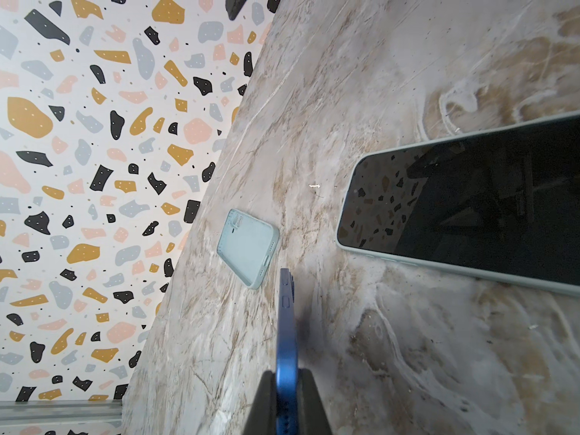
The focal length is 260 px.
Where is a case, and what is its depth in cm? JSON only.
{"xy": [248, 239], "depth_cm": 34.0}
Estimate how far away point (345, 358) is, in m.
0.180
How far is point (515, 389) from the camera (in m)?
0.111
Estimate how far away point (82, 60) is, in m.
0.477
